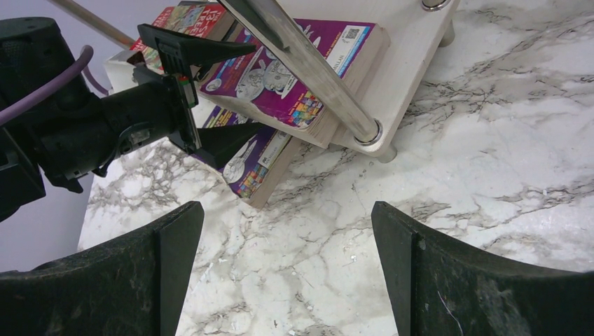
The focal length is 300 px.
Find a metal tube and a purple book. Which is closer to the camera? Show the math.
Metal tube: at (260, 14), depth ≈ 16.9 cm
Purple book: at (252, 77), depth ≈ 35.4 cm
Depths: 16.9 < 35.4
Answer: metal tube
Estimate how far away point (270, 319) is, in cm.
38.1
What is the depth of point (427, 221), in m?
0.317
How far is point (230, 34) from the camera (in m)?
0.414
